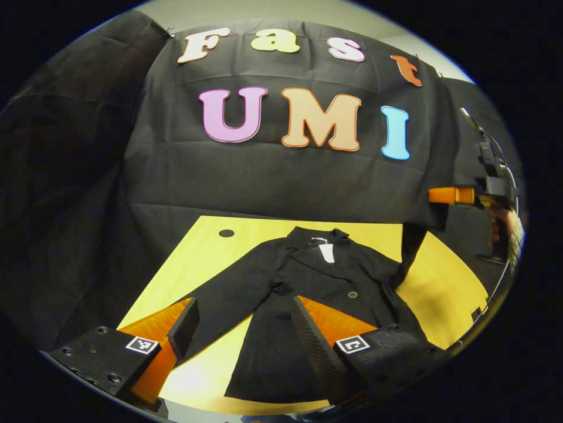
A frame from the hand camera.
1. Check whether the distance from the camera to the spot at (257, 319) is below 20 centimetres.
no
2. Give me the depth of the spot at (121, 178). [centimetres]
60.7 centimetres
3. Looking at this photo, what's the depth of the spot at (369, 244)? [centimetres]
59.2 centimetres
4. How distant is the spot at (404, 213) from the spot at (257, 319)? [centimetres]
85.5 centimetres
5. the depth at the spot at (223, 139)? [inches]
27.4 inches
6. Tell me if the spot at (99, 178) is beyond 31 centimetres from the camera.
yes
